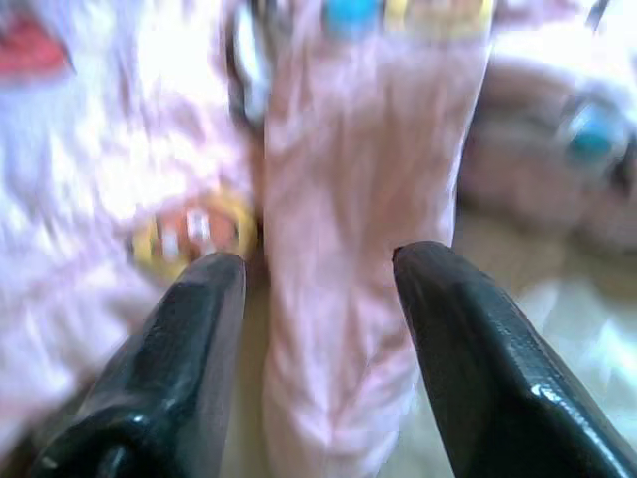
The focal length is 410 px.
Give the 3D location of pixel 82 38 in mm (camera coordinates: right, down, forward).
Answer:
(-208, -177, 347)

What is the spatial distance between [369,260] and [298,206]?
0.174 feet

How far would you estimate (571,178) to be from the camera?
26.8 cm

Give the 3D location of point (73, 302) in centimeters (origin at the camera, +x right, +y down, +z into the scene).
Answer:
(-13.9, 3.6, 22.4)

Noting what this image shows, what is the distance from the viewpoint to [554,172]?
0.879ft

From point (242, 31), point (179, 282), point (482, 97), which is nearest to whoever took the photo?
point (179, 282)

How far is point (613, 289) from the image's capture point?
0.307 m

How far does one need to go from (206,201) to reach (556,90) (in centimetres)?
23.0

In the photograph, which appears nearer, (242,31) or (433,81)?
(433,81)

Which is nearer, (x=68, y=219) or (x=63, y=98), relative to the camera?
(x=68, y=219)

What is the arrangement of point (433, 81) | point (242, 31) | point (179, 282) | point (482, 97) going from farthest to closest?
point (242, 31), point (482, 97), point (433, 81), point (179, 282)

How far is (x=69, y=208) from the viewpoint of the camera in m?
0.254

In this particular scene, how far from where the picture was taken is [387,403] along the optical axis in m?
0.250

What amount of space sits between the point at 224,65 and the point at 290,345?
0.714 feet

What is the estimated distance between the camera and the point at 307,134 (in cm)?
23.5

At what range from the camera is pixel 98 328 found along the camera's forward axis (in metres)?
0.223

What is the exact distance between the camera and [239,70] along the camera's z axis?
11.82 inches

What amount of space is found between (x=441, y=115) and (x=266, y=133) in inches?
4.38

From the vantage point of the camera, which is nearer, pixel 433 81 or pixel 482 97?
pixel 433 81

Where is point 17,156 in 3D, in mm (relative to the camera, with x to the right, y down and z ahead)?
(-232, -64, 303)

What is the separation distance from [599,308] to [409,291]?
286mm

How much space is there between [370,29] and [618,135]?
0.169 metres

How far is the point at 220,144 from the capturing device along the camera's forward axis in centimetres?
27.8
